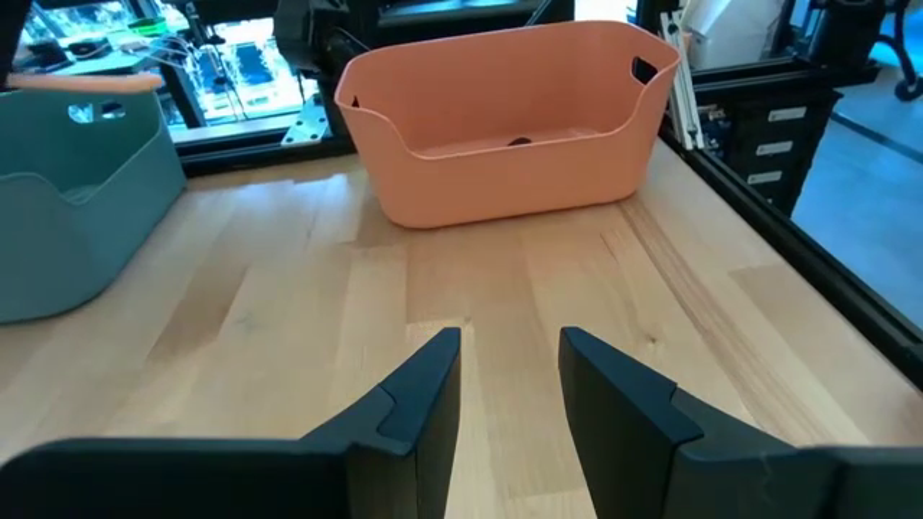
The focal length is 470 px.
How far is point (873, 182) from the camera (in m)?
1.845
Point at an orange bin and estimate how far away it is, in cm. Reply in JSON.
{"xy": [505, 117], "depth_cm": 51.9}
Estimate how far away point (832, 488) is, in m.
0.036
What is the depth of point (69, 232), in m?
0.357
